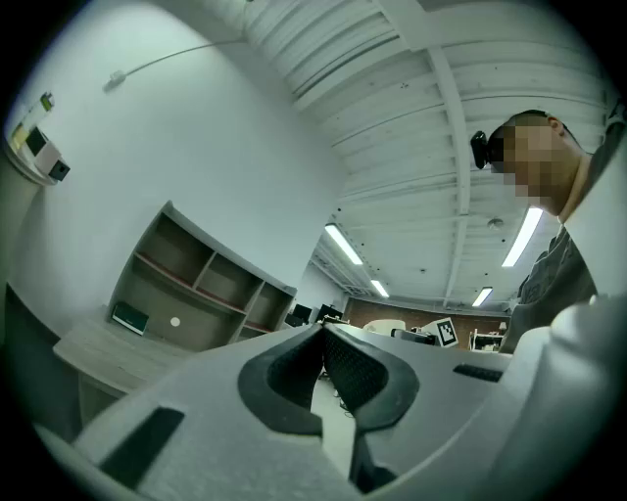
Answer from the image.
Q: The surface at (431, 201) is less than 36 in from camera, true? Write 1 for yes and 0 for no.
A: 0
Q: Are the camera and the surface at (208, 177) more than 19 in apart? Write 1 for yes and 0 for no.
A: 1
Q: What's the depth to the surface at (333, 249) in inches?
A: 150.6
